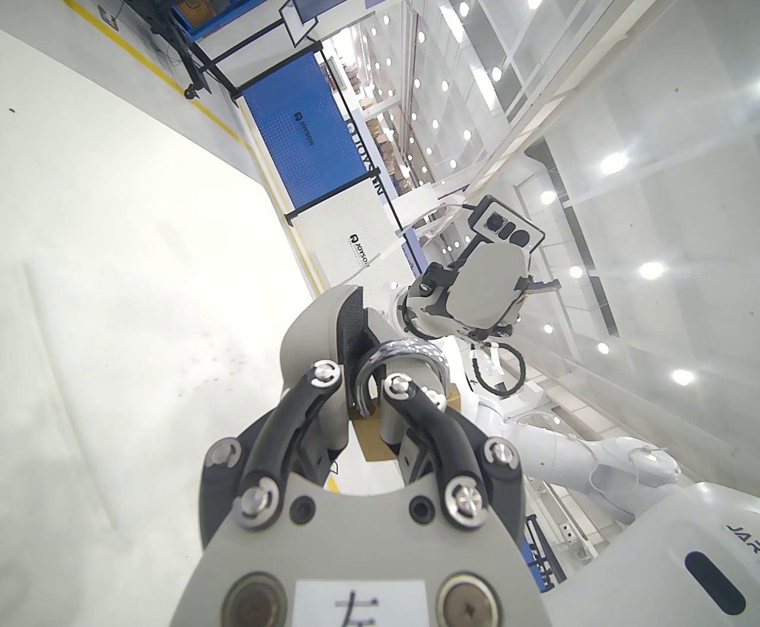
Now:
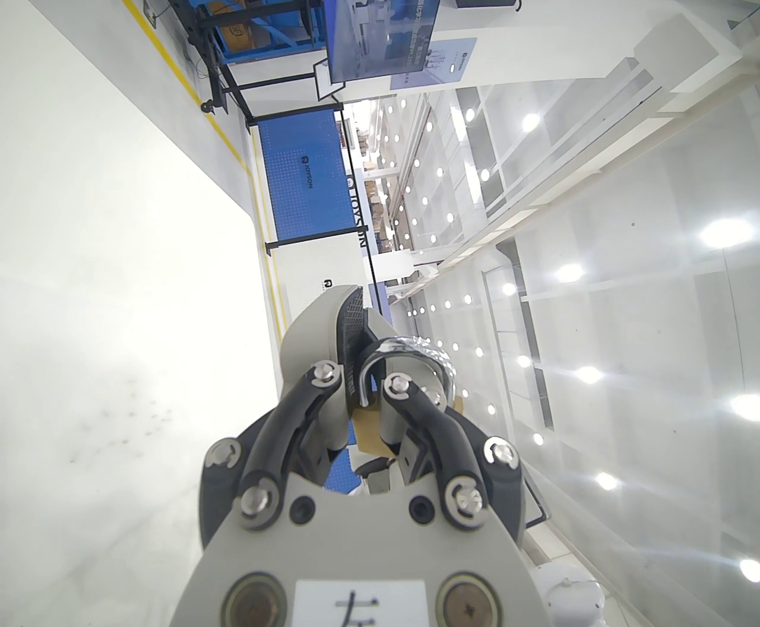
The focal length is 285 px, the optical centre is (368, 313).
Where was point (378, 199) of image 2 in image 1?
[384, 137]
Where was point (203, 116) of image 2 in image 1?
[190, 103]
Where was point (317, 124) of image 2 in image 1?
[300, 74]
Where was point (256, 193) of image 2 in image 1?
[261, 167]
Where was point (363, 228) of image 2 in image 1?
[375, 171]
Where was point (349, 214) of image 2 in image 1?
[358, 162]
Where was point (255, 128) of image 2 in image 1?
[241, 99]
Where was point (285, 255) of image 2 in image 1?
[306, 222]
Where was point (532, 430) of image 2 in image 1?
[595, 340]
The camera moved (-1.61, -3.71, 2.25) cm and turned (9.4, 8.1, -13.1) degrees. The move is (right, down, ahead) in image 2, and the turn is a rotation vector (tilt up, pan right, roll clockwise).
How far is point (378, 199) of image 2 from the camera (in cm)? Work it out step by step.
Match in image 1: (384, 137)
Lens distortion: small
With the camera's turn undone = (384, 137) rotated by (-9.4, -8.1, 13.1) degrees = (375, 200)
Disparity in x = 375 - 378 = -3 px, too small to triangulate
Depth by eye ≈ 769.2 cm
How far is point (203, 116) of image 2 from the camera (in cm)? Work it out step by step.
Match in image 1: (190, 103)
Lens distortion: too large to triangulate
Depth by eye ≈ 203.6 cm
